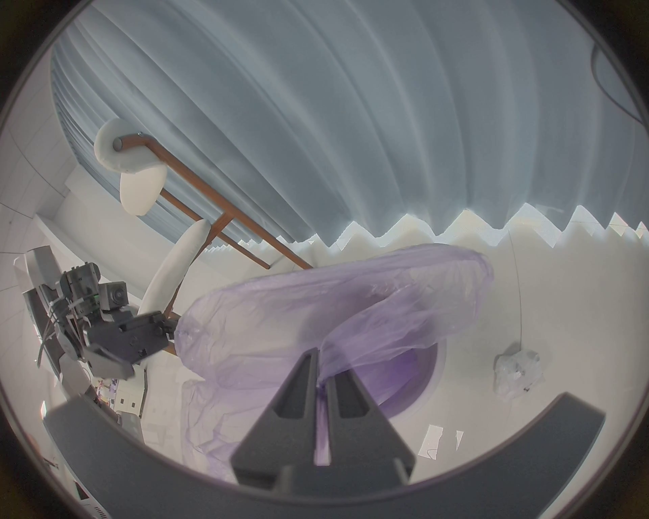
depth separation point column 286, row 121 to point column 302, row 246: 0.464 m
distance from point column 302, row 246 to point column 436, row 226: 0.591 m
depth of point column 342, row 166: 0.403 m
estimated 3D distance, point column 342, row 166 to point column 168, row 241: 3.071 m
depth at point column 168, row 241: 2.218 m
